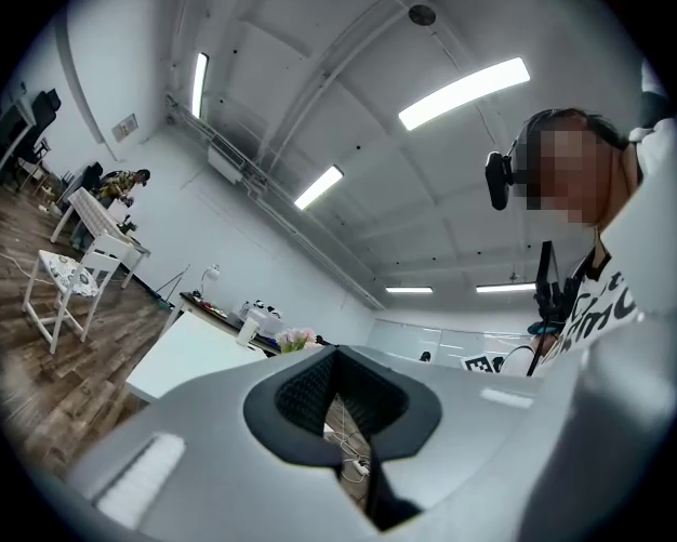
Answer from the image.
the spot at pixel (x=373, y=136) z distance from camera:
2.06 meters
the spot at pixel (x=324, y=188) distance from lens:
2.24 meters
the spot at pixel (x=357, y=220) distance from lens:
3.97 meters
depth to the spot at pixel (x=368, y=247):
4.67 meters
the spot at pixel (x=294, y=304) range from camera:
4.04 meters
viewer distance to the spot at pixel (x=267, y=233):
3.78 meters
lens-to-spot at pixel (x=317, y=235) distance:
4.48 meters
